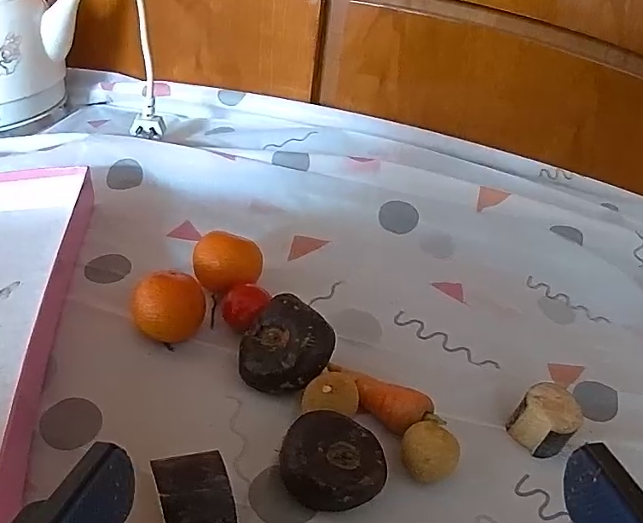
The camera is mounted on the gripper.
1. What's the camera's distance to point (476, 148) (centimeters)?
Somewhere near 49.5 cm.
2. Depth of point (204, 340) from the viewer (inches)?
Looks like 10.8 in.
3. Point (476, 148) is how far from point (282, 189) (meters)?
~0.210 m
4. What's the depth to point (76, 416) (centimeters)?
Maybe 21.8 cm.
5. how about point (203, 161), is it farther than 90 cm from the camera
nope
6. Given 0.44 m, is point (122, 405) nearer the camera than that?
yep
